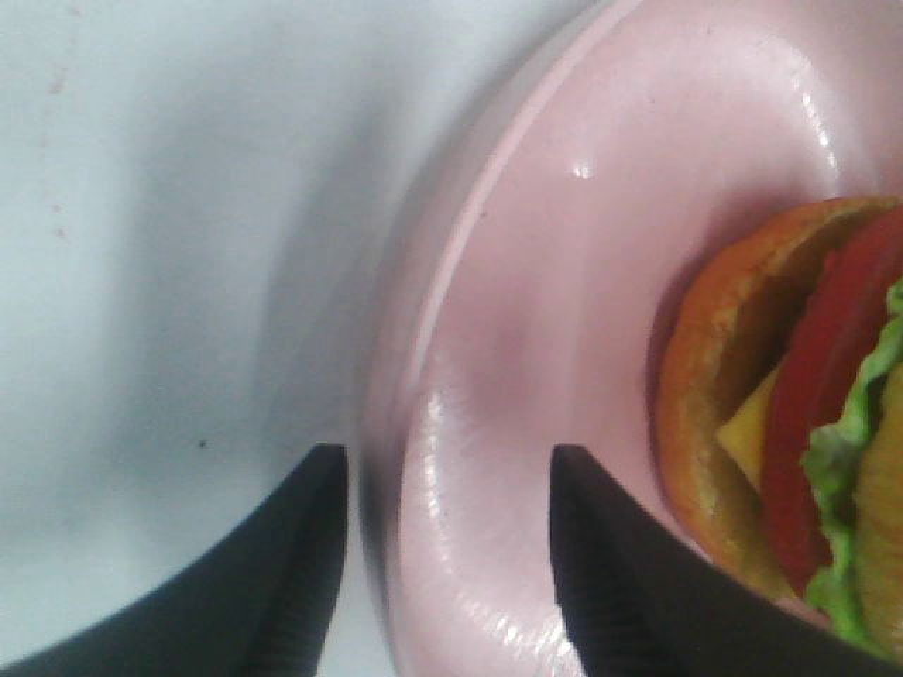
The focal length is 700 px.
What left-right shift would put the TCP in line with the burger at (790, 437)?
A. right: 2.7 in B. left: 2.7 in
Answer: A. right: 2.7 in
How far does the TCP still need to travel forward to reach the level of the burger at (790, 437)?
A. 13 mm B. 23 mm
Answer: B. 23 mm
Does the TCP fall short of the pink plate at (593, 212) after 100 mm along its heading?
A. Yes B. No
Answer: B. No
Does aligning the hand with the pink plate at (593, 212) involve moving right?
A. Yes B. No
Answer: A. Yes
